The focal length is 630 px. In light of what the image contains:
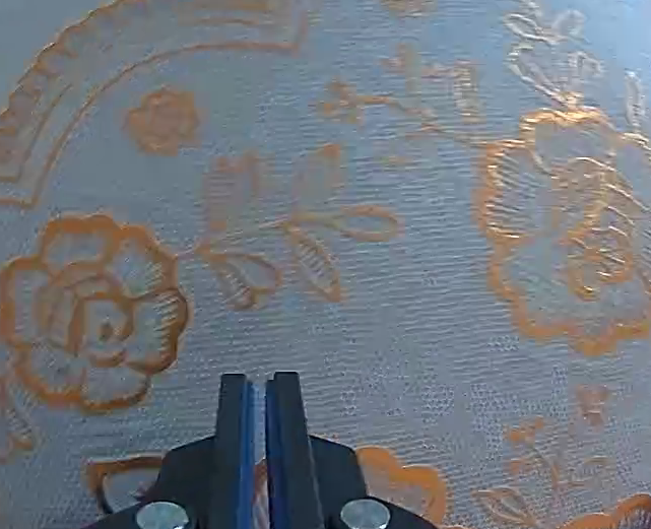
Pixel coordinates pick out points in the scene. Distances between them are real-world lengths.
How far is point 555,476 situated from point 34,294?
0.17 meters

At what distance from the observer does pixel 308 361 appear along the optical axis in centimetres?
17.8

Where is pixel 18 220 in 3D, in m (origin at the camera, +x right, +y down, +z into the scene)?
(-0.087, -0.012, 0.165)

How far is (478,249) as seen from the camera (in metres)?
0.19

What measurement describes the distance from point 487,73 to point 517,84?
1.2 centimetres

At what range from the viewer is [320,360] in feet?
0.59

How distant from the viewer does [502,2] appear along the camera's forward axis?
0.679 feet

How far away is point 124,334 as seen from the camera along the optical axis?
168 millimetres

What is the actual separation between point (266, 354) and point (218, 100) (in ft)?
0.25

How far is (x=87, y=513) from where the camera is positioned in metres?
0.16

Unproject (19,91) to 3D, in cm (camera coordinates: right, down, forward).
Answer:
(-9.1, -5.2, 16.9)

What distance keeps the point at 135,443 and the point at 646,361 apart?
6.74 inches

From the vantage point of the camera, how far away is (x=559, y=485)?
190 mm

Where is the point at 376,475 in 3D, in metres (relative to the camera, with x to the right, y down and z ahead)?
(0.016, 0.062, 0.178)

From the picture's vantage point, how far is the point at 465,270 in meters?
0.19

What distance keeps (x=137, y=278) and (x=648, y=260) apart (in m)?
0.17

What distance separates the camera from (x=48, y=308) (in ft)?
0.54

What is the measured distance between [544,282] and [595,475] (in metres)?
0.07
